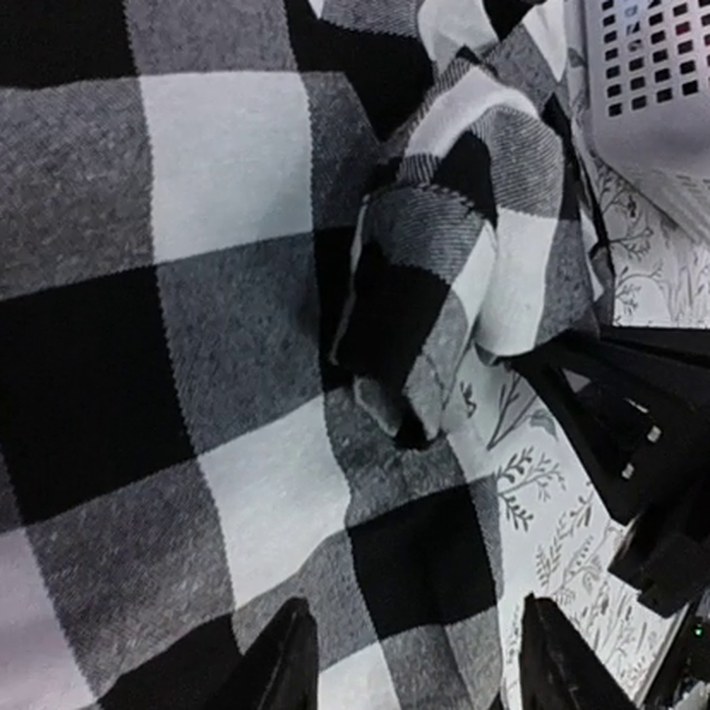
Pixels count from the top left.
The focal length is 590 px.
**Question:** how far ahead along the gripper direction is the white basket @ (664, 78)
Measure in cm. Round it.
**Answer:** 20 centimetres.

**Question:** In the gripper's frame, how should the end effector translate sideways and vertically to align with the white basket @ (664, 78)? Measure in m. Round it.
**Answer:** Go 0.11 metres right and 0.09 metres up.

